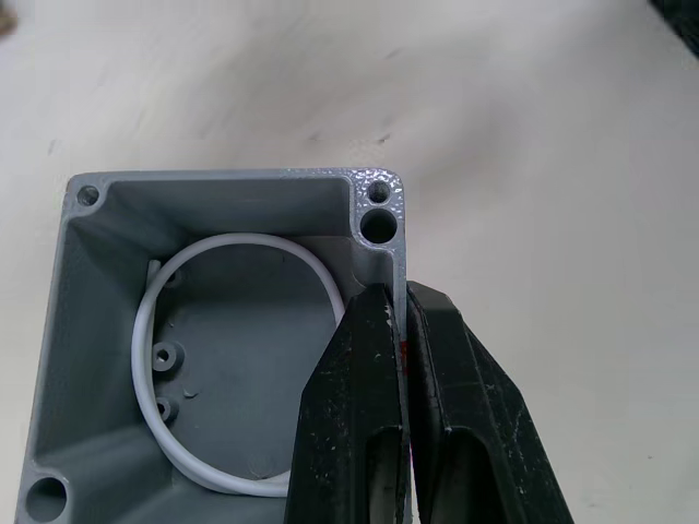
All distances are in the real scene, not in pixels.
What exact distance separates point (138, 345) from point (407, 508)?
73 mm

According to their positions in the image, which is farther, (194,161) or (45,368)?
(194,161)

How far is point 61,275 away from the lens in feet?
0.280

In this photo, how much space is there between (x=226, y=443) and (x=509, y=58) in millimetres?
165

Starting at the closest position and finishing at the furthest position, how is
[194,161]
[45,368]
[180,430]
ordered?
[45,368] < [180,430] < [194,161]

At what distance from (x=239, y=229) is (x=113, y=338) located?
0.130 feet

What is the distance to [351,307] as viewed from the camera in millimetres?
82

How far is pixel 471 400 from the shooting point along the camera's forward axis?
6.1 centimetres

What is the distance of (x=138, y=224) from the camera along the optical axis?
9.9 centimetres

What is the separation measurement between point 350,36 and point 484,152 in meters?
0.072

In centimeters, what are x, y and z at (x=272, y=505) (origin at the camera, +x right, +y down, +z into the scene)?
(-1.8, 5.5, 9.5)

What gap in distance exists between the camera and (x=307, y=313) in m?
0.111

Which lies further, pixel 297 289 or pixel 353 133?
pixel 353 133

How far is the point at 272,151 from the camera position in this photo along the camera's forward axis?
6.18 inches

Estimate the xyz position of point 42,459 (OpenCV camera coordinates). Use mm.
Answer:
(-57, 36, 78)

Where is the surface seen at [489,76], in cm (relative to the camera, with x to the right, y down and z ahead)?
(5.3, -7.0, 16.4)

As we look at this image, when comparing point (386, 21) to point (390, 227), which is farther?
point (386, 21)

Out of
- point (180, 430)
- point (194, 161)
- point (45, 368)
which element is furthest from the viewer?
point (194, 161)

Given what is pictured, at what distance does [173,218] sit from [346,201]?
0.044m

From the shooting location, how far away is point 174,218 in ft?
0.340

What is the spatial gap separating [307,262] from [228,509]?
0.196 ft

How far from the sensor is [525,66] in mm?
164

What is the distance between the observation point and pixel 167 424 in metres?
0.104
